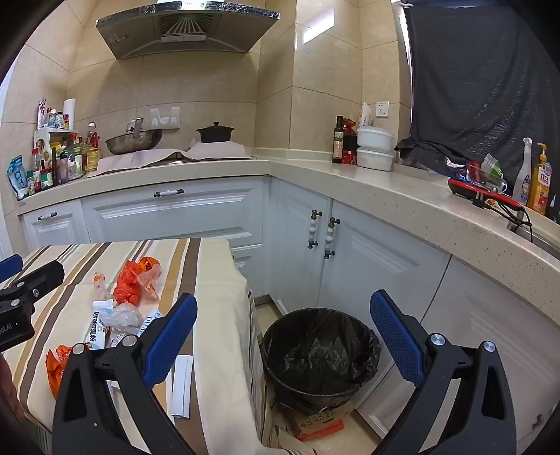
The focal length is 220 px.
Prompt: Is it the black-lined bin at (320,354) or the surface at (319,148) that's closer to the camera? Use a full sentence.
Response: The black-lined bin at (320,354) and the surface at (319,148) differ in depth, and the closer of them is the black-lined bin at (320,354).

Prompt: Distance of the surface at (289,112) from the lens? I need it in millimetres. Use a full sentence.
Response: The camera sees the surface at (289,112) at a depth of 884 mm.

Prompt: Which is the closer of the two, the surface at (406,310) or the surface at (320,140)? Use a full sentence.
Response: Of the two, the surface at (406,310) and the surface at (320,140), the one nearest the camera is the surface at (406,310).

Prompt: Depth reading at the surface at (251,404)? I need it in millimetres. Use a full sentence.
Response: The distance between the lens and the surface at (251,404) is 178 mm.

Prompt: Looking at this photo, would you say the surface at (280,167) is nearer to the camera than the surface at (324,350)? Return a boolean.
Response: false

